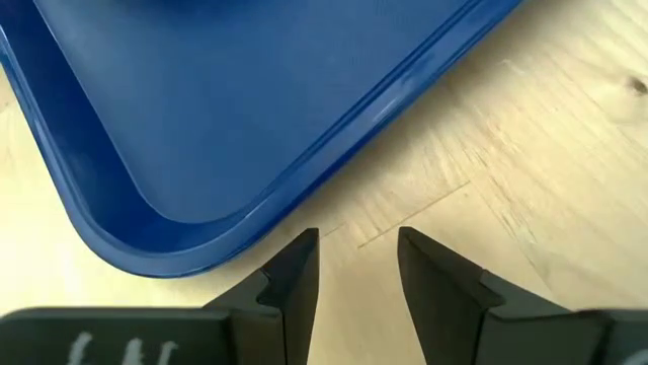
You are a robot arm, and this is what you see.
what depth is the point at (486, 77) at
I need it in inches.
Approx. 4.6in
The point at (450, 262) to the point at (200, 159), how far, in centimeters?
Approx. 12.0cm
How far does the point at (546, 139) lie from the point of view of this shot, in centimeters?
Approx. 10.7cm
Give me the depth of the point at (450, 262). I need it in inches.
Approx. 3.0in
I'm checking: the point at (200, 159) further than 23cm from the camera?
No
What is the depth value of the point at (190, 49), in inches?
Approx. 6.3in
